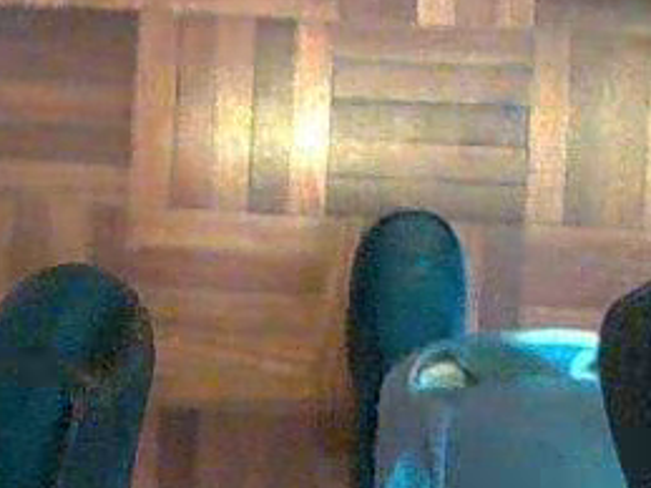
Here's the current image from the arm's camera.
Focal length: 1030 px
How far from the camera would you say the spot at (136, 245) is?

642 mm.

Which is the more faraway one, the spot at (302, 164) or the spot at (38, 371)?

The spot at (302, 164).

quick q: the spot at (486, 99) under 300 mm from the cam?

No.

Let me know the depth of the spot at (375, 245).

627 mm.

Compute the depth of the spot at (561, 167) in camera coordinates.

641 mm.

Let me know the depth of the spot at (503, 23).

640 mm.

